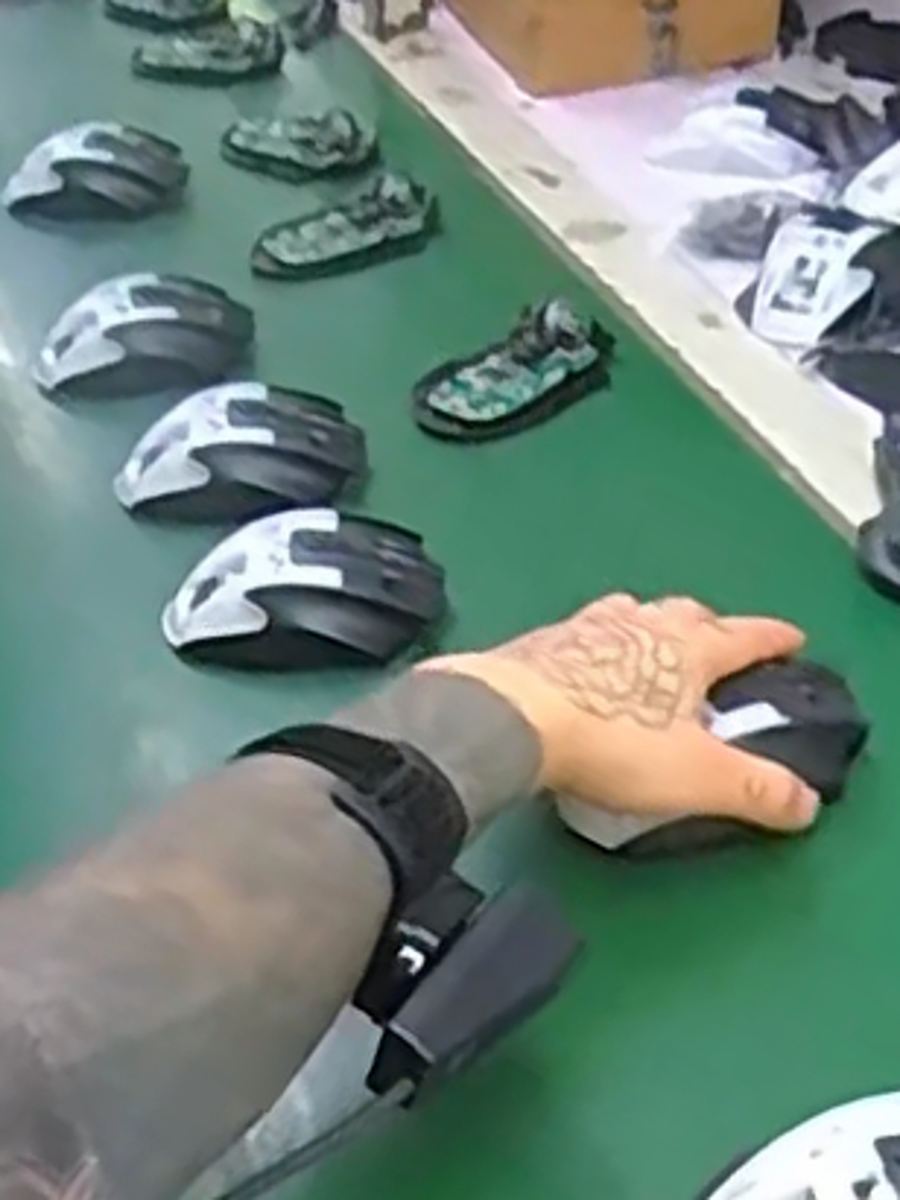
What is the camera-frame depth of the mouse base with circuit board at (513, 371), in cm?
83.5
